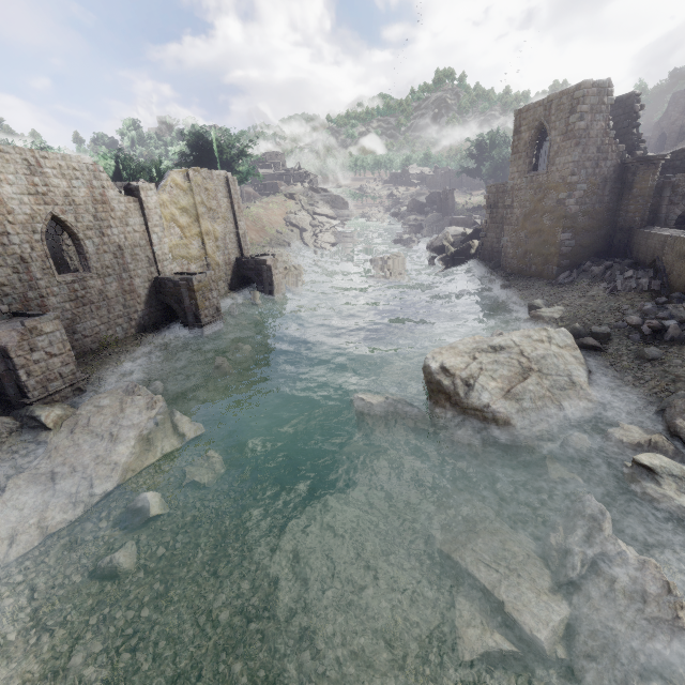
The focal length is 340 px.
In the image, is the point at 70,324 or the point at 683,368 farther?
the point at 70,324

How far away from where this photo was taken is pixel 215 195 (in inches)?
1091

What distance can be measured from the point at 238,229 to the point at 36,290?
16843mm

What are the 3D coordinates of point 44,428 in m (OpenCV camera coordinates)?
(-11.23, 3.24, 12.90)

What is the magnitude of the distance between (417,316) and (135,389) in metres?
18.7

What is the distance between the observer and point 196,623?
809 cm

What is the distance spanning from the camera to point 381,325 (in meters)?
24.9

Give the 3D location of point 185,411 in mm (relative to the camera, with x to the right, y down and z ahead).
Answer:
(-7007, 3085, 15305)

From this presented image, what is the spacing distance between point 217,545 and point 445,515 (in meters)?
6.72

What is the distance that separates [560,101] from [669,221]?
33.3ft

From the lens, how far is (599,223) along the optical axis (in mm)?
22438

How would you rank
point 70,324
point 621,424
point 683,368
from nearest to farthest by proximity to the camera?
1. point 621,424
2. point 683,368
3. point 70,324

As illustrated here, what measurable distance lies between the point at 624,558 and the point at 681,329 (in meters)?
11.5

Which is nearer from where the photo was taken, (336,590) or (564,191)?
(336,590)

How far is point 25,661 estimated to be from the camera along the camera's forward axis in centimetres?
735

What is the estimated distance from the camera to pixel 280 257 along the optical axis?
3088 centimetres

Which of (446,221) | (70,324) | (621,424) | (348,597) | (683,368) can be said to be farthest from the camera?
(446,221)

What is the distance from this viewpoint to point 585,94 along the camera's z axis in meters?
19.5

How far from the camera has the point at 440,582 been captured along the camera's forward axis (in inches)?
340

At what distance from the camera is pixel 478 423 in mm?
11781

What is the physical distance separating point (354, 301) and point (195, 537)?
21.8m

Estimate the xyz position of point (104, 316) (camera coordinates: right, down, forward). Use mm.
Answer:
(-13428, -1479, 19312)
